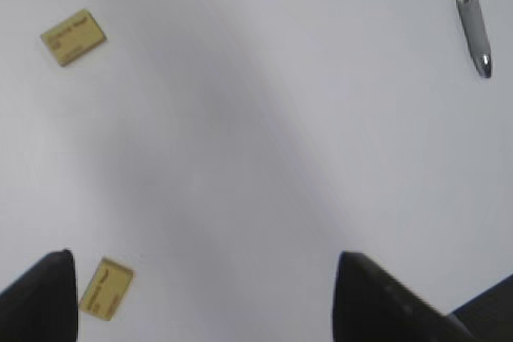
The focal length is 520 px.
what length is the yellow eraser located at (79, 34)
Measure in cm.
3.1
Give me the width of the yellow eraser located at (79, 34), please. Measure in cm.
2.2
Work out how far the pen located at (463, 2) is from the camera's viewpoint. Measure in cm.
33.1
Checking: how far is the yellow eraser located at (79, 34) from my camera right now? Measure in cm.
30.3
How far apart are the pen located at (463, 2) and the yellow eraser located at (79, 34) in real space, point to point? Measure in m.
0.240
